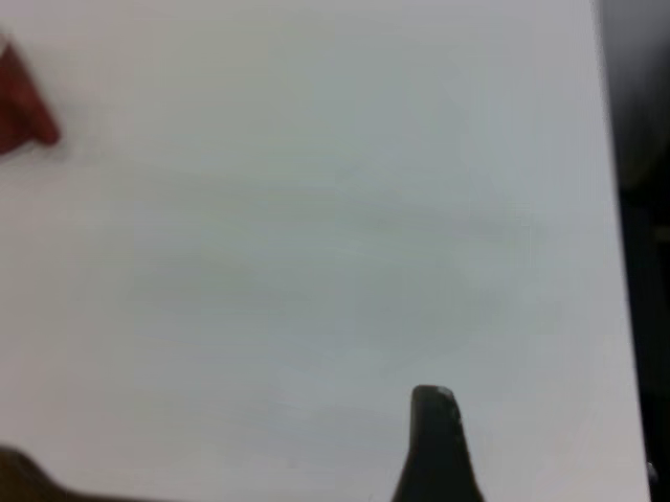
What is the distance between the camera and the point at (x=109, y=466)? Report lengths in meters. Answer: 0.451 m
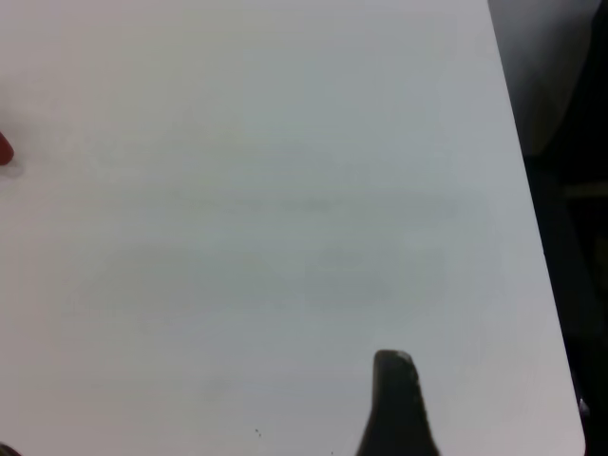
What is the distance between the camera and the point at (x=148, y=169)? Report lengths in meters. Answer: 0.567 m
